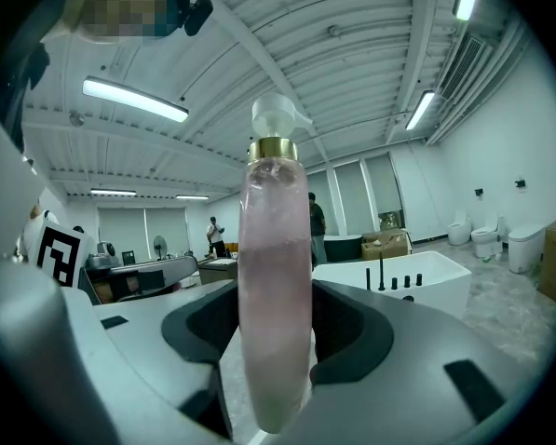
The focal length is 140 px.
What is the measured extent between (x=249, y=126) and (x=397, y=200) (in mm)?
3874

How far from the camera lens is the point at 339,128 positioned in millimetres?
2048

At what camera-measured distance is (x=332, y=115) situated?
1.946 m

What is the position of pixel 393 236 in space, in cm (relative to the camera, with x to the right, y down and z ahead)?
(195.5, 27.0, 198.7)

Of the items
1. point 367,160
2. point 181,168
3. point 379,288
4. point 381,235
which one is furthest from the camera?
point 367,160

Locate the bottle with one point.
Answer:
(277, 285)

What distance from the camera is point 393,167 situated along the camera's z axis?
288.7 cm

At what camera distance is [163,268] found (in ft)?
0.436

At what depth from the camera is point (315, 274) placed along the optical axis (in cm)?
155.8

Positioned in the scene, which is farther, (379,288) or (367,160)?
(367,160)

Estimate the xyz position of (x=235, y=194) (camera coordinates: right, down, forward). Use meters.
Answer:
(-1.710, -1.124, 5.374)

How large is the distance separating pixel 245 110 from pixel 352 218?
3508 millimetres

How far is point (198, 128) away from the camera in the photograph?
171.7cm

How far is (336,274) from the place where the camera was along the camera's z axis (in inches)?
55.30

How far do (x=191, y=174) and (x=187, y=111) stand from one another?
8.433ft

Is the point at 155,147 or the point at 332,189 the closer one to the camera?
the point at 155,147

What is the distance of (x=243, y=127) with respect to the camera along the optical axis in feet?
6.471

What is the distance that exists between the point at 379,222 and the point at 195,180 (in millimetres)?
5305
